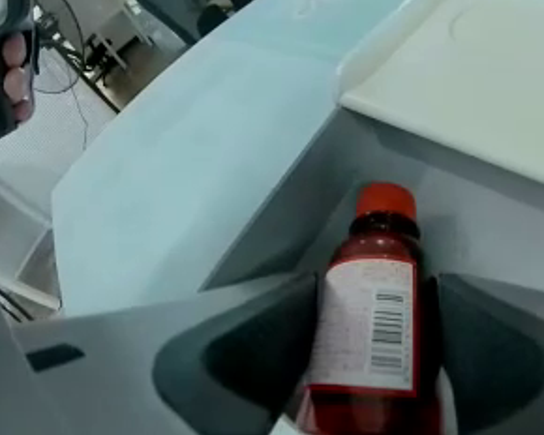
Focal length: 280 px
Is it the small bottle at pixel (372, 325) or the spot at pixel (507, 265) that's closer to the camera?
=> the small bottle at pixel (372, 325)
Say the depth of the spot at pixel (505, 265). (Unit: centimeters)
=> 11.9 cm
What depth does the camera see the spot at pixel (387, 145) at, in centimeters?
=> 17.2 cm
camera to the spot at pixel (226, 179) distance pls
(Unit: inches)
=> 10.3 in
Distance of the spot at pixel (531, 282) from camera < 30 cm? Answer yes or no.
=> yes
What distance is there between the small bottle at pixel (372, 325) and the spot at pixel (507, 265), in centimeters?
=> 9.4 cm
